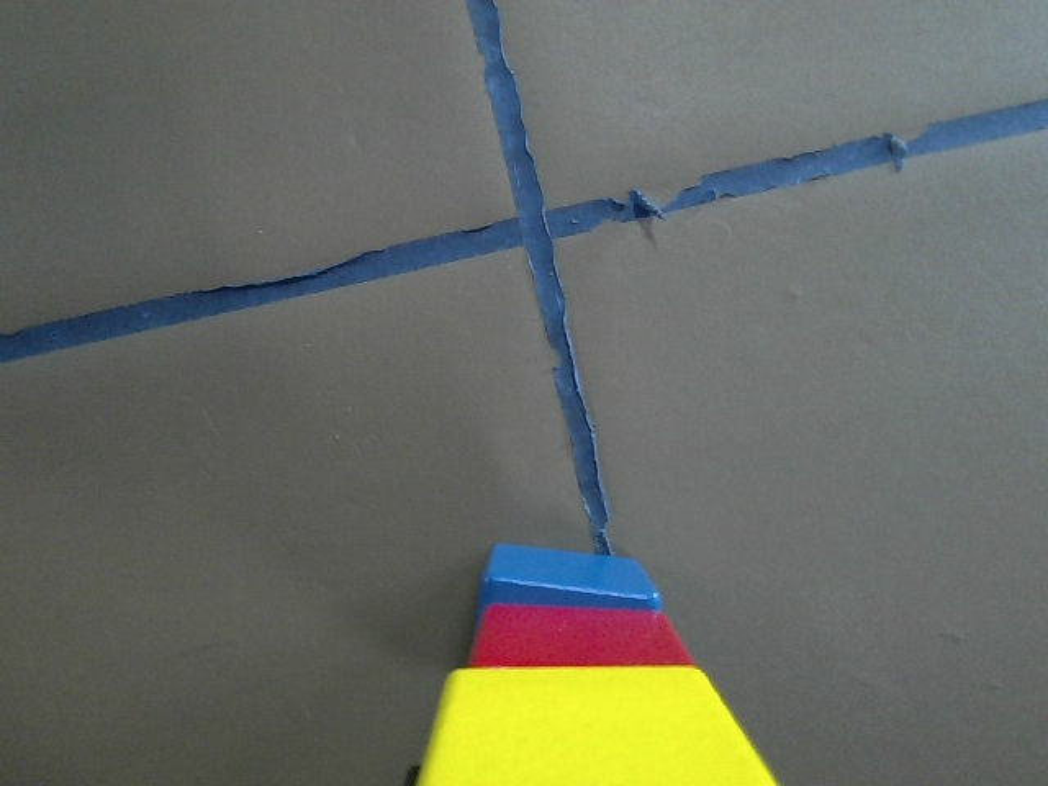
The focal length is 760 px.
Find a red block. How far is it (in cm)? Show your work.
Pixel: (518, 634)
Endpoints: (477, 636), (677, 636)
Apparent size = 677 - 477 = 200 px
Real size ≈ 4.7 cm
Depth = focal length · real size / apparent size = 760 · 4.7 / 200 = 17.9 cm
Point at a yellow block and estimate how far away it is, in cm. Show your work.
Pixel: (587, 724)
Endpoints: (434, 726), (737, 726)
Apparent size = 737 - 434 = 303 px
Real size ≈ 5.1 cm
Depth = focal length · real size / apparent size = 760 · 5.1 / 303 = 12.8 cm
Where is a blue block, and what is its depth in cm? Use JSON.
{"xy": [533, 577], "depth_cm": 21.1}
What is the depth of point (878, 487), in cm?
25.6
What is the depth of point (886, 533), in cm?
25.6
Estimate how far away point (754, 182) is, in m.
0.258
